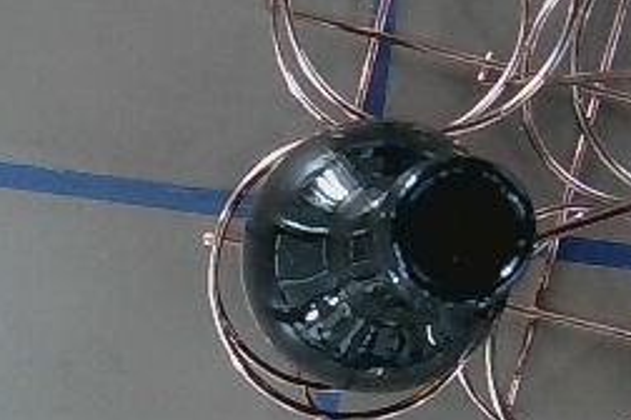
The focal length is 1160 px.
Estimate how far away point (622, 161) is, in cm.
45.0
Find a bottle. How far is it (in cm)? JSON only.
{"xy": [389, 246], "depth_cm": 20.5}
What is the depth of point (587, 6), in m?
0.407
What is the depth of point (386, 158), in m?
0.285
